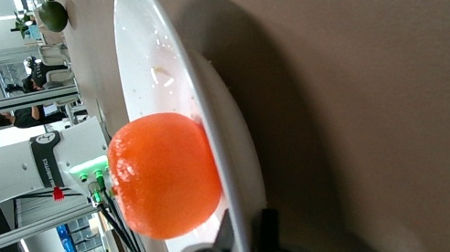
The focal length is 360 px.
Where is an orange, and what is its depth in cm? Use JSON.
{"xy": [166, 179], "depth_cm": 17.8}
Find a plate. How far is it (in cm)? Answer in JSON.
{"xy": [166, 78], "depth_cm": 24.3}
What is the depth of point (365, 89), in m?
0.10
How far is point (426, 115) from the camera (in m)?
0.09
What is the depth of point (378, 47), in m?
0.09
